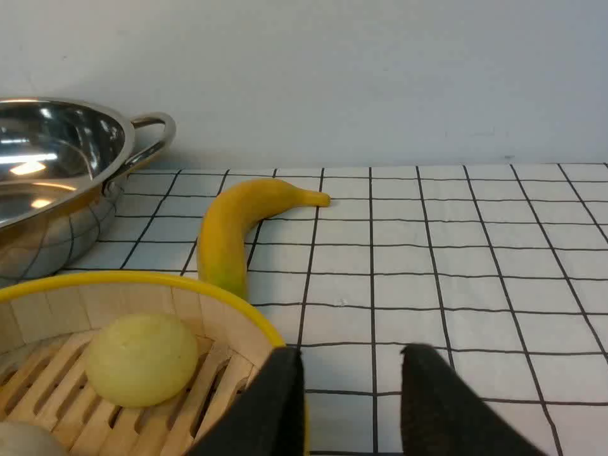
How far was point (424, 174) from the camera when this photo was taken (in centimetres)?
57.3

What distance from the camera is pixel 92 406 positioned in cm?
32.2

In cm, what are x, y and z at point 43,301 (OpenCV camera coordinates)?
(-15.4, 4.4, 35.1)

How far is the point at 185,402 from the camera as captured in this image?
1.032 ft

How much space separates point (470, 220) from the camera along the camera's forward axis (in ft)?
1.618

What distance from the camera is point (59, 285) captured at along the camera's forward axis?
0.350 meters

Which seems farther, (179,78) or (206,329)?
(179,78)

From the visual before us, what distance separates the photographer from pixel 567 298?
398 millimetres

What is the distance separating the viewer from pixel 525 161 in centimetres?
58.0

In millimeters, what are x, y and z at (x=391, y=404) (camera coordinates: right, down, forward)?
(51, 102, 329)

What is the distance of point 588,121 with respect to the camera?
550mm

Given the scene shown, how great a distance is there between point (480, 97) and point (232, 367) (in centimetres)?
36.1

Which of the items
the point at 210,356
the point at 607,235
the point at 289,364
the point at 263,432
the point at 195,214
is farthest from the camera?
the point at 195,214

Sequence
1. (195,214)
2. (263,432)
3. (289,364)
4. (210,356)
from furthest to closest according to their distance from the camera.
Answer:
(195,214), (210,356), (289,364), (263,432)

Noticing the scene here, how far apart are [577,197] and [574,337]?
0.199m

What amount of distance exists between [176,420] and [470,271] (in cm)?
24.1

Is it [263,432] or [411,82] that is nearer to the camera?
[263,432]

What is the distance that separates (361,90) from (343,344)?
0.899ft

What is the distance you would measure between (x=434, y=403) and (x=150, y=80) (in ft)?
1.724

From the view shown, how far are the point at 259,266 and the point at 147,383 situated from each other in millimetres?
173

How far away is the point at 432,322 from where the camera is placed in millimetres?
386

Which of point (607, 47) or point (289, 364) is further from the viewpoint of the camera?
point (607, 47)

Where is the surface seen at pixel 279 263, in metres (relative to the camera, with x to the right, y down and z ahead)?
(-0.019, 0.028, 0.453)
